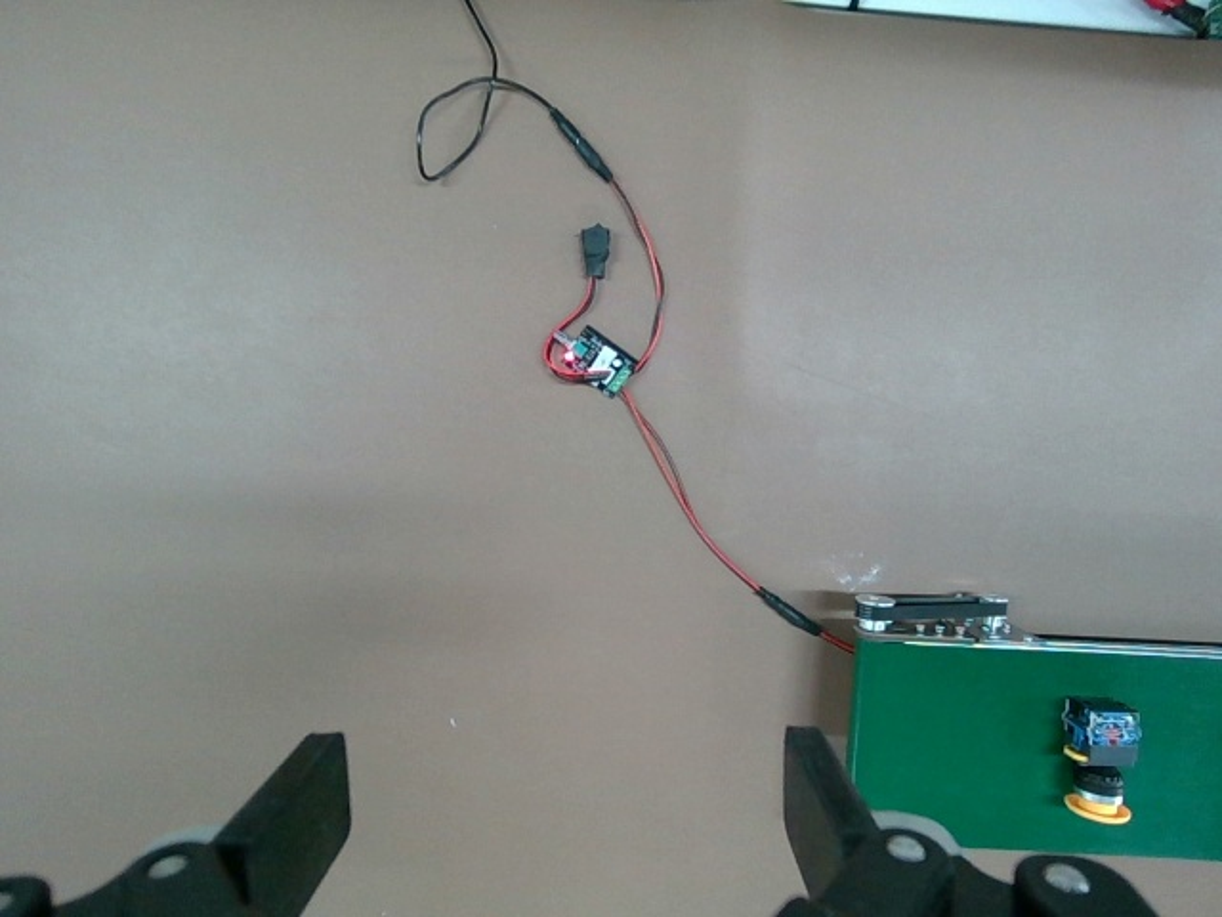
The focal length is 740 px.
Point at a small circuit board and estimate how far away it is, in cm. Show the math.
Pixel: (592, 354)
Edge pixels: (571, 342), (626, 381)
Size in the image = √((626 − 571)² + (381 − 342)²) = 67 px
Physical size ≈ 5.1 cm
Distance from the camera = focal length × physical size / size in the image = 740 × 5.1 / 67 = 56.3 cm
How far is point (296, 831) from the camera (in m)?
0.126
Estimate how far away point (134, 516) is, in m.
0.579
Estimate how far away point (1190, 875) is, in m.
0.605
